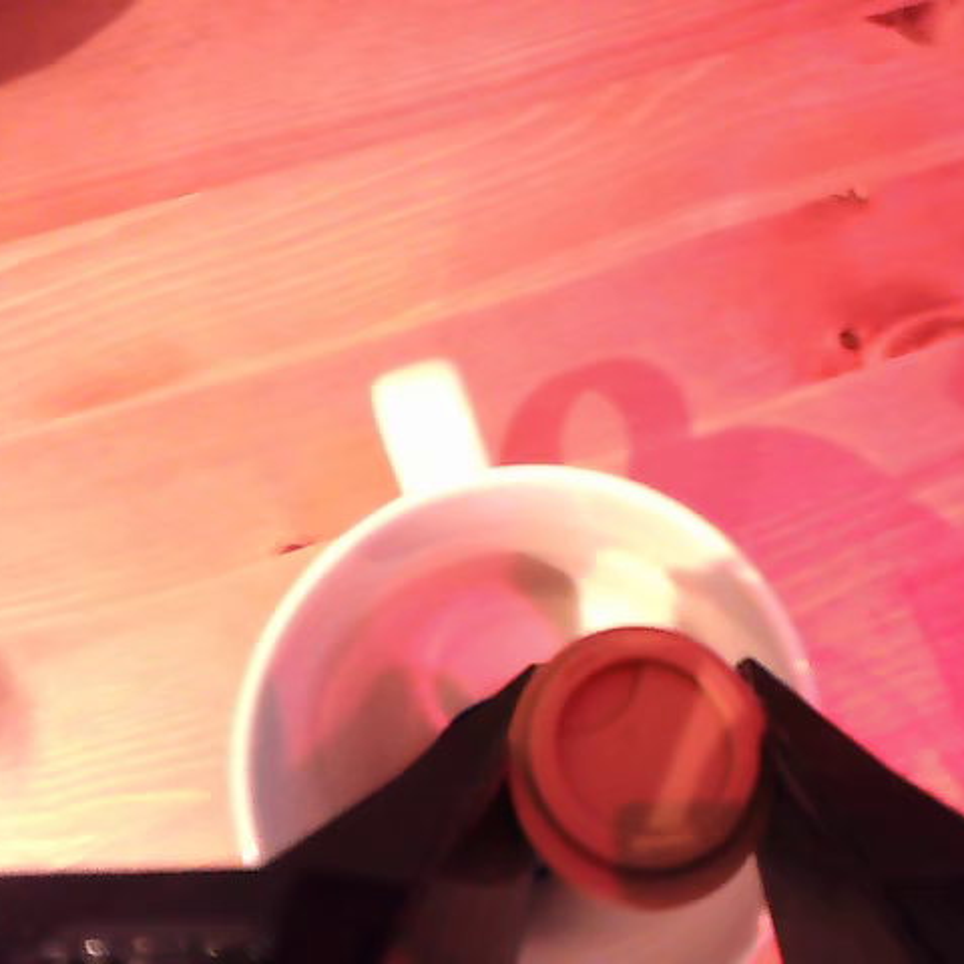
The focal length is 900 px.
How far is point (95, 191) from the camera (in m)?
0.224
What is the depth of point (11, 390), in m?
0.213
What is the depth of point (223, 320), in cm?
22.0
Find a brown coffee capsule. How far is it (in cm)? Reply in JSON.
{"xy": [633, 774], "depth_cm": 9.7}
